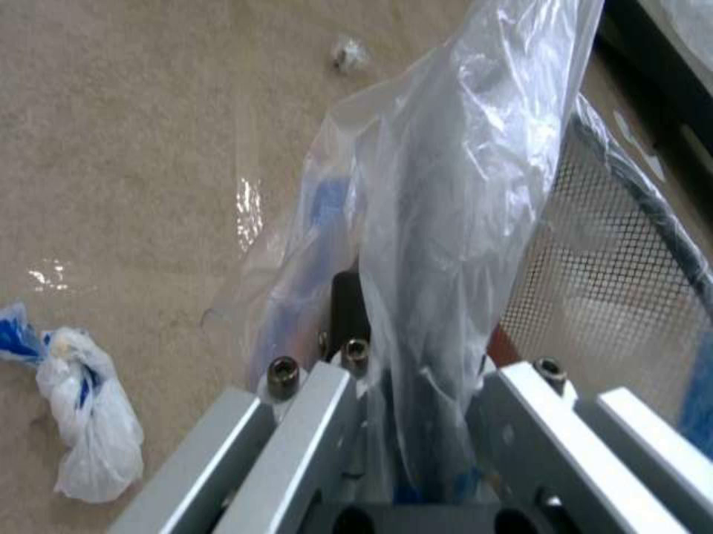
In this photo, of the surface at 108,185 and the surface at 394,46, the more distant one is the surface at 394,46.
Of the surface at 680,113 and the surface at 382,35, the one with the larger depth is the surface at 680,113.
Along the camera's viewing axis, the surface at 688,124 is 2.216 m out.
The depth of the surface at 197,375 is 0.459 m.
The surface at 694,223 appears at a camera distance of 1.946 m.
